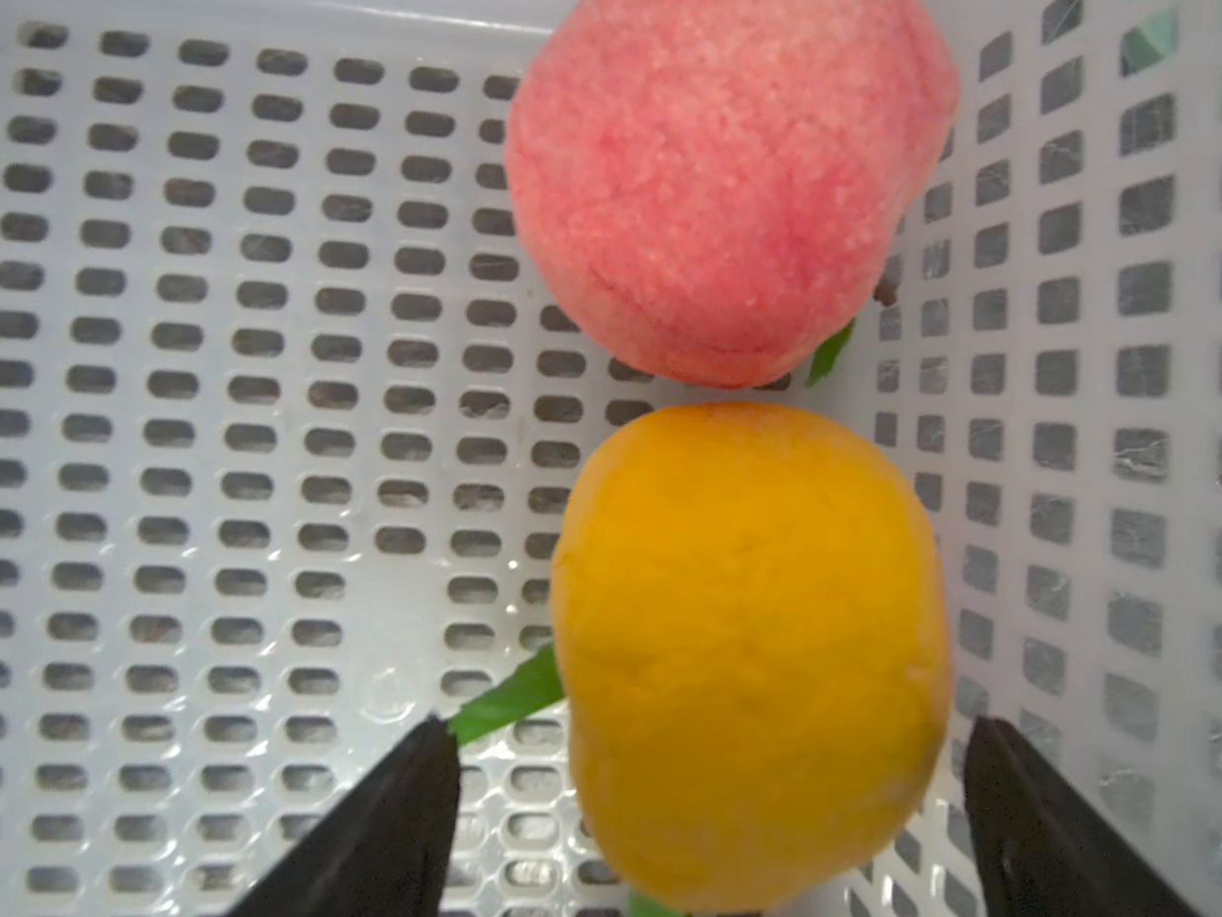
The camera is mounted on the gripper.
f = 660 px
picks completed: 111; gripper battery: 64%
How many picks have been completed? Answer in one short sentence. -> 111 picks have been completed.
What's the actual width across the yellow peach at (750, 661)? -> 55 mm
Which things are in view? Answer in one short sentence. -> There is a pink peach-like fruit, a yellow-orange fruit, some green leaf-like pieces, a white basket with holes, and two dark gripper fingers.
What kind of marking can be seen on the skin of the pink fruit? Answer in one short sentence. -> Its skin is mottled with small pale speckles over the pink.
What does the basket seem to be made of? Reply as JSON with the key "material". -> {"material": "plastic"}
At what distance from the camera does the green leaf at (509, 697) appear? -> 130 mm
